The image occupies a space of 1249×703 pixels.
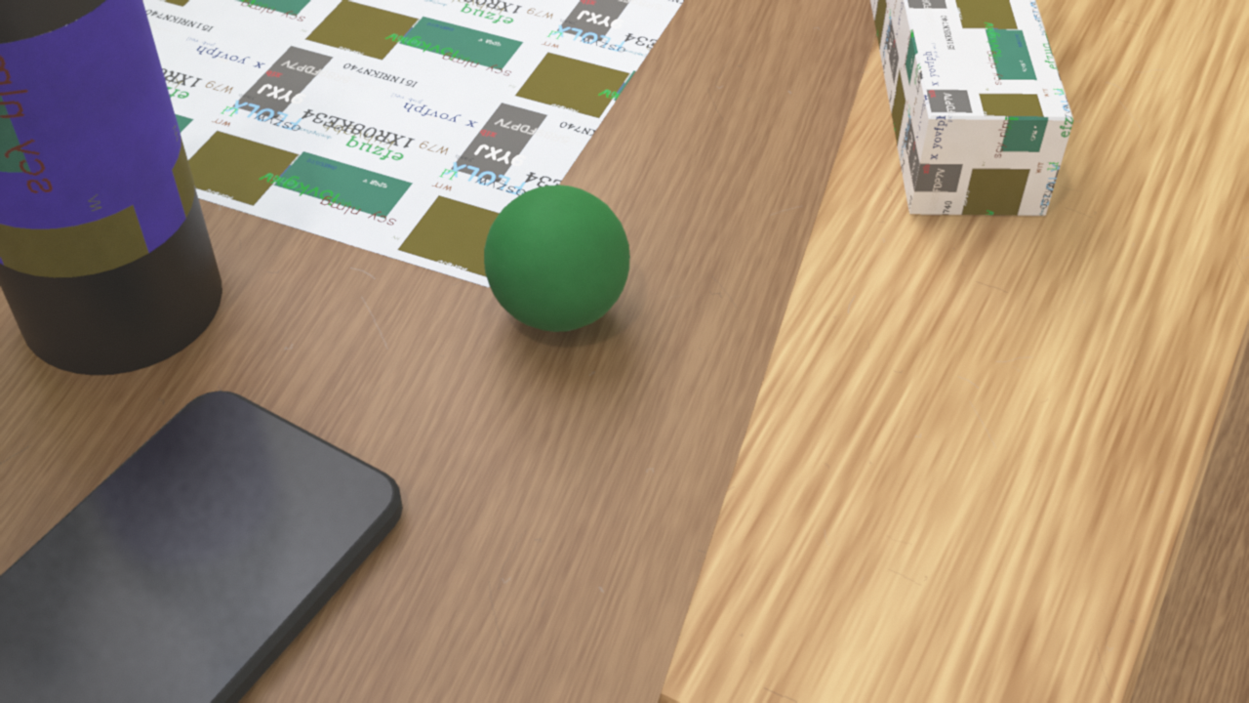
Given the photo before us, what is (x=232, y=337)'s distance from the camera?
429mm

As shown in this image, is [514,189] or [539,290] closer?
[539,290]

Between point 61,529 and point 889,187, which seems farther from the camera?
point 889,187

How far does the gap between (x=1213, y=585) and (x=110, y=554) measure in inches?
51.36

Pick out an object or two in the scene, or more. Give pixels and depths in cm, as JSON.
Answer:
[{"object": "ball", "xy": [556, 258], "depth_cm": 40.0}]

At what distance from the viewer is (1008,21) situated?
0.470 metres

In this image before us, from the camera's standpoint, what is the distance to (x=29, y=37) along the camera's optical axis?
335 mm

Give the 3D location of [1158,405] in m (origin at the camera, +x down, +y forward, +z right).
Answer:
(0.016, 0.413, 0.153)

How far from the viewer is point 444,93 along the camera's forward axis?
0.508 meters

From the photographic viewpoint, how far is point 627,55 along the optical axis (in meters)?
0.524

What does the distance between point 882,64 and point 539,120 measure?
0.127 metres

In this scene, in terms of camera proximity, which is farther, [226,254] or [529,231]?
[226,254]

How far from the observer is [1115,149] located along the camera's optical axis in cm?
49.1

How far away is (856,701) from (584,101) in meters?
0.244

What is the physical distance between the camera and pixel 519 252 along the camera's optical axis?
0.402 metres

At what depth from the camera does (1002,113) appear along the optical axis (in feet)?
1.437

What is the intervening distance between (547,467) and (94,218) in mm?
137

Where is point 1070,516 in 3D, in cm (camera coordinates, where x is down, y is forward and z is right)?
(4.4, 38.7, 12.0)
